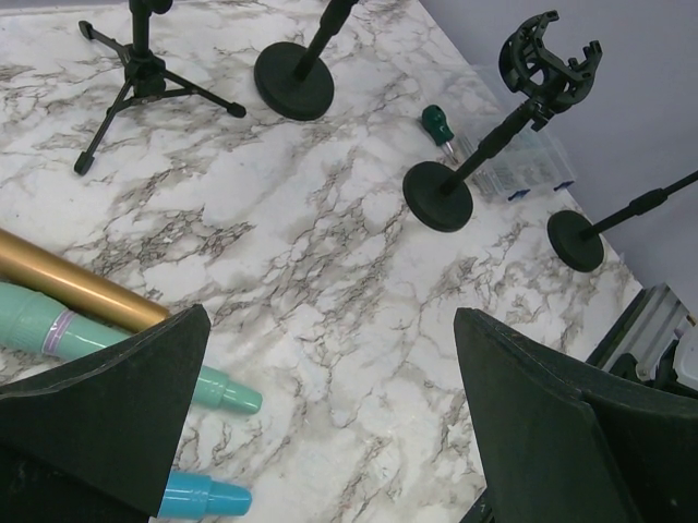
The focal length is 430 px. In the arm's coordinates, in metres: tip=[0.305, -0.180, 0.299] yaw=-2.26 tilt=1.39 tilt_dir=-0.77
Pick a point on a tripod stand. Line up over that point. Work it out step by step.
Tripod stand: pixel (146, 73)
Going straight down, the gripper lands at: (219, 428)
Offset right in the picture ≈ -0.127 m
Offset up in the picture ≈ 0.318 m
Picture right, in the arm's axes = (cos(yaw), sin(yaw)) = (cos(-2.26), sin(-2.26)) = (-0.636, -0.772)
Picture up, in the arm's axes = (-sin(yaw), cos(yaw)) = (0.772, -0.636)
Move = offset right × picture right + offset up × picture up = -0.127 × (-0.636, -0.772) + 0.318 × (0.772, -0.636) = (0.326, -0.104) m
Goal = tip + move = (0.305, -0.180) + (0.326, -0.104) = (0.631, -0.284) m
Length of the move = √(0.326² + (-0.104)²) = 0.342 m
Lined up already (within 0.02 m)? 0.342 ≥ 0.02, so no
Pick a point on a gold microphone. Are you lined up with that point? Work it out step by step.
Gold microphone: pixel (29, 266)
Going straight down, the gripper lands at: (219, 428)
Offset right in the picture ≈ -0.165 m
Offset up in the picture ≈ 0.103 m
Picture right, in the arm's axes = (cos(yaw), sin(yaw)) = (cos(-2.26), sin(-2.26)) = (-0.636, -0.772)
Picture up, in the arm's axes = (-sin(yaw), cos(yaw)) = (0.772, -0.636)
Move = offset right × picture right + offset up × picture up = -0.165 × (-0.636, -0.772) + 0.103 × (0.772, -0.636) = (0.184, 0.062) m
Goal = tip + move = (0.305, -0.180) + (0.184, 0.062) = (0.489, -0.118) m
Length of the move = √(0.184² + 0.062²) = 0.194 m
Lined up (within 0.02 m)? 0.194 ≥ 0.02, so no
